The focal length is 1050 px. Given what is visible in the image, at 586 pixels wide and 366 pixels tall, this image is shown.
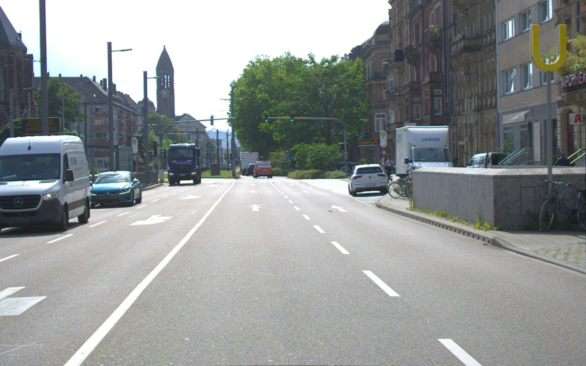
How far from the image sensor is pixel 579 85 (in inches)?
1958

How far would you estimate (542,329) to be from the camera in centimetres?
998

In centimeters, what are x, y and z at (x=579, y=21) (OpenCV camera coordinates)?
(1452, -791, 5272)

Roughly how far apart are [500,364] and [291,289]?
533 cm

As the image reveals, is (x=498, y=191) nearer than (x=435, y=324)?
No

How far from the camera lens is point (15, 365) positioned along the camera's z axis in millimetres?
8218

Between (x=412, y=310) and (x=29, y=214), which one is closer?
(x=412, y=310)

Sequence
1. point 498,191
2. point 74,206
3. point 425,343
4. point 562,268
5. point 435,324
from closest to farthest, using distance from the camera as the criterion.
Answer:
point 425,343 < point 435,324 < point 562,268 < point 498,191 < point 74,206

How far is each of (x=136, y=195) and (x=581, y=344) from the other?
35.6 metres

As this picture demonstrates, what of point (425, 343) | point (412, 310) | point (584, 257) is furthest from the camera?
point (584, 257)

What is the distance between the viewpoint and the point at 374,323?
33.8ft

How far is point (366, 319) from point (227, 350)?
2.23 meters

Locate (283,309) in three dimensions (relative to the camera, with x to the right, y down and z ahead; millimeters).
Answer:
(-82, 1408, 11351)

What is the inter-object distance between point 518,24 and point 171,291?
185ft

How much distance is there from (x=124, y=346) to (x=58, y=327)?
1.46 meters

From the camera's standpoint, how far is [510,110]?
223 feet

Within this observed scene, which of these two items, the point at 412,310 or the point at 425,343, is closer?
the point at 425,343

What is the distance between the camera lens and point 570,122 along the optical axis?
55.2 m

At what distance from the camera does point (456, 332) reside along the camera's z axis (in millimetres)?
9667

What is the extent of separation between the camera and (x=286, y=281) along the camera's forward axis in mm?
14158

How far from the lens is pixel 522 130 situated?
6534cm

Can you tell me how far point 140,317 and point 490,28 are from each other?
66.1 meters

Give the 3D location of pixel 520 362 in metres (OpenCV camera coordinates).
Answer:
(1.83, 1.45, 8.31)
